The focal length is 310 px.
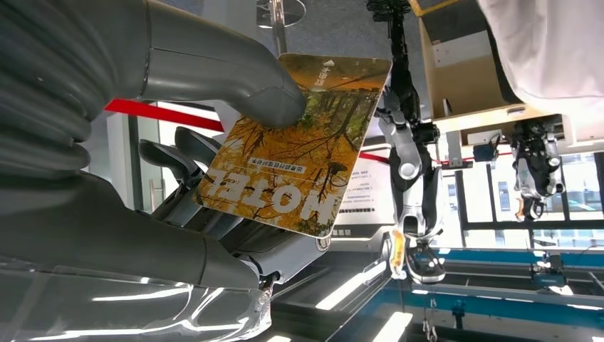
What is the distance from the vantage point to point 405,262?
1818mm

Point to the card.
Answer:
(295, 146)

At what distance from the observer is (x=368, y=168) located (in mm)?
7735

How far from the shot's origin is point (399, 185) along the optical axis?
1626 millimetres
